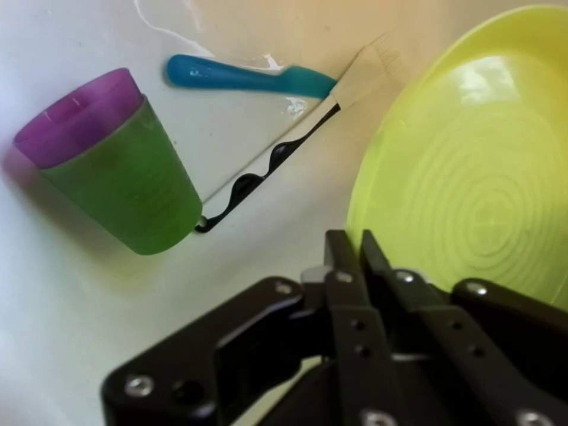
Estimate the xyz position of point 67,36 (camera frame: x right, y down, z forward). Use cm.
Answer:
(-13.9, -11.3, 27.3)

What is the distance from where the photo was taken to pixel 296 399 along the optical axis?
84mm

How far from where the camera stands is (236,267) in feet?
1.179

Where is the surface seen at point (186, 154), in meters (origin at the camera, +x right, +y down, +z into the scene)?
(-0.075, -0.045, 0.329)

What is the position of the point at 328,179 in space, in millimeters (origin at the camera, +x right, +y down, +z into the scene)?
(40, -30, 395)

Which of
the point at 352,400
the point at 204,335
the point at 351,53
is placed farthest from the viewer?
the point at 351,53

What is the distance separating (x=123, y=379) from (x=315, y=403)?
1.49 inches

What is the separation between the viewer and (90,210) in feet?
0.833

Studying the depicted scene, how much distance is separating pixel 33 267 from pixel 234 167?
0.526ft

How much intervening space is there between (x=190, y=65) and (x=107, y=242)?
0.463ft

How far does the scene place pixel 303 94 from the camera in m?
0.373

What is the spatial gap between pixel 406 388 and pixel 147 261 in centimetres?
26.3

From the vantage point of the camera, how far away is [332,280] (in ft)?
0.416

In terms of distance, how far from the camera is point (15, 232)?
0.879ft

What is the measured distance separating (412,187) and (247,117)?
19.2cm

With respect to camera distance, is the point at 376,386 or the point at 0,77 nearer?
the point at 376,386

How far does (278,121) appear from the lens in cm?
36.5

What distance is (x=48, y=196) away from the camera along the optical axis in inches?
10.84

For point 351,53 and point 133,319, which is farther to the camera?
point 351,53

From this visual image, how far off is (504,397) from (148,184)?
0.717 ft

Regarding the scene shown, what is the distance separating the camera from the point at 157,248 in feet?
0.908

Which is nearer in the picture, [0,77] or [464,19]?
[0,77]

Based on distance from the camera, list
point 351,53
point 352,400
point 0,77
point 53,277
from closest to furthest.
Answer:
point 352,400
point 0,77
point 53,277
point 351,53
